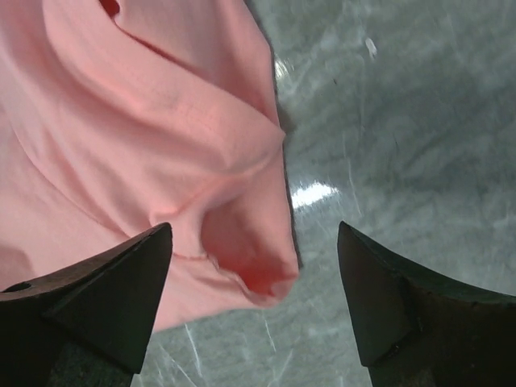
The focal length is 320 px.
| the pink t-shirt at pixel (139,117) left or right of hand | Left. |
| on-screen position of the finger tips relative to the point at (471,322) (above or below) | Above. |
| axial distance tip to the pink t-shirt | 0.050 m. |
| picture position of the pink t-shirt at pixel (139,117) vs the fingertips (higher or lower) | Higher. |
